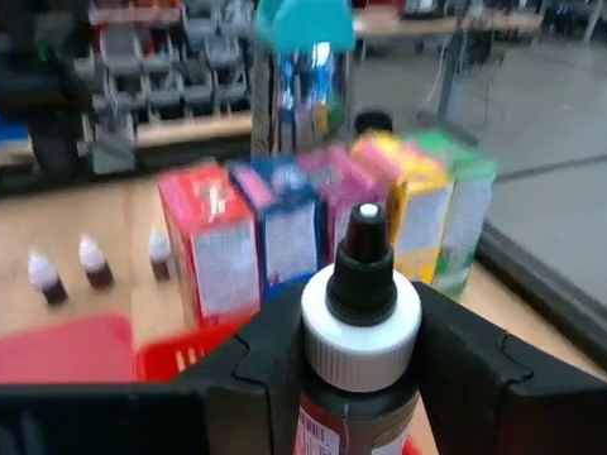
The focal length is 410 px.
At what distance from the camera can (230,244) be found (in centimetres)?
22.8

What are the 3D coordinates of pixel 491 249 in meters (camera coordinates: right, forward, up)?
(0.172, 0.369, -0.020)

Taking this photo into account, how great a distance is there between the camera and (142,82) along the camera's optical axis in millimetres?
1925

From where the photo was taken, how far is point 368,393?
88mm

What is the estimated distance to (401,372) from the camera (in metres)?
0.087

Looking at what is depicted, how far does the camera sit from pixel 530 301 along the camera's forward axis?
1.079 feet

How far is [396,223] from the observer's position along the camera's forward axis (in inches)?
10.45

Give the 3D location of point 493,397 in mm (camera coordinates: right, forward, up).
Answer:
(28, 60, -25)

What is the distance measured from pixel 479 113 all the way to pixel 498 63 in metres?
1.758

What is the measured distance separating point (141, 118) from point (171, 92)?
7.61 inches

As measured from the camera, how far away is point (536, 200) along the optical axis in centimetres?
215.6

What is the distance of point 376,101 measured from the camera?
3.552 metres

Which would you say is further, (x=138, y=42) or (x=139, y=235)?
(x=138, y=42)

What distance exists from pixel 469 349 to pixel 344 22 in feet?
1.040

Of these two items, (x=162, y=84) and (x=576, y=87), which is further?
(x=576, y=87)

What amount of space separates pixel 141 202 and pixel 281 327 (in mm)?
437

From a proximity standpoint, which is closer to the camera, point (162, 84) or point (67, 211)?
point (67, 211)

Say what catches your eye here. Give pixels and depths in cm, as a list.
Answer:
- small dark bottle [358,331]: 8.3 cm
